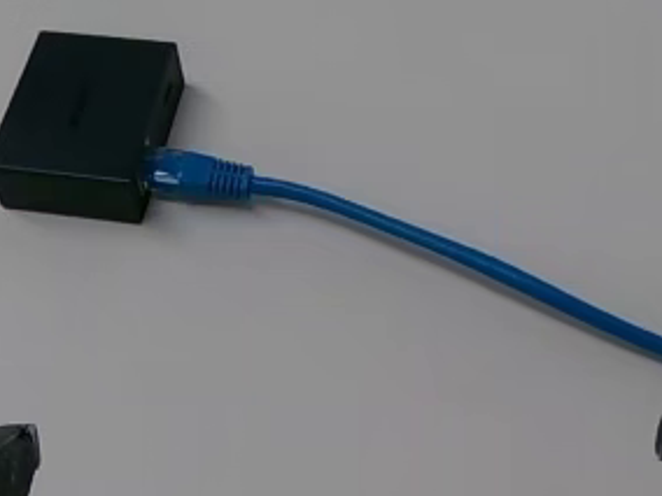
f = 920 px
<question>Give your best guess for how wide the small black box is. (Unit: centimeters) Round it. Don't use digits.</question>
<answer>Five centimetres.</answer>
